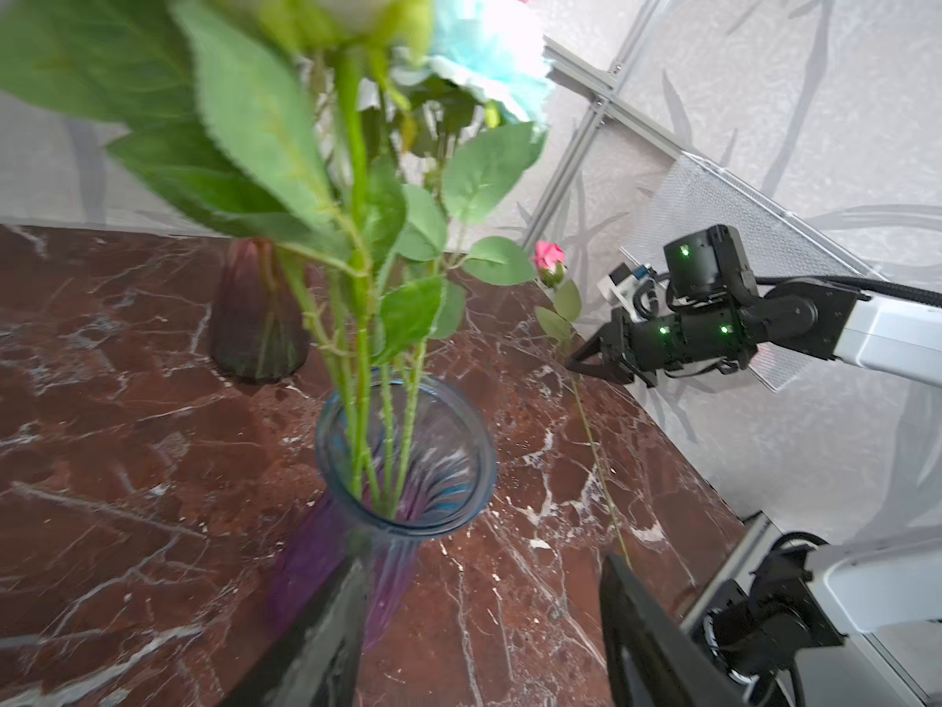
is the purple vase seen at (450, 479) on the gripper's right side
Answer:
no
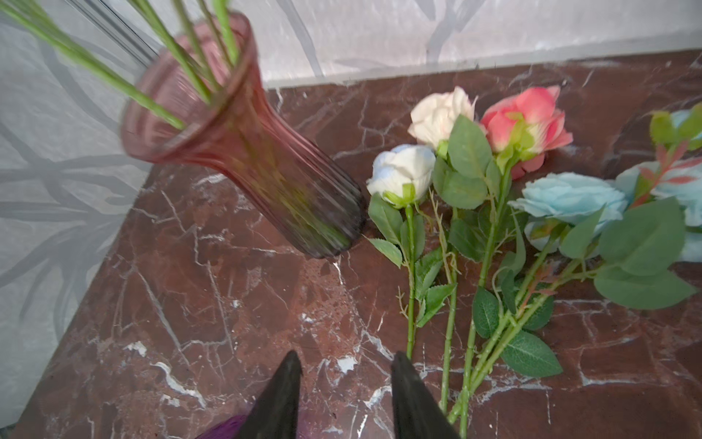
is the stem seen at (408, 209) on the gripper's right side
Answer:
yes
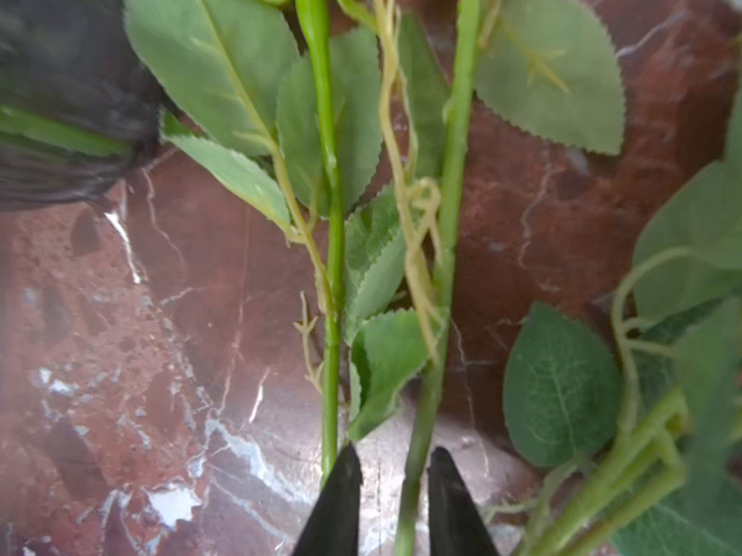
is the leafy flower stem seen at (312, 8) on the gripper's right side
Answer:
no
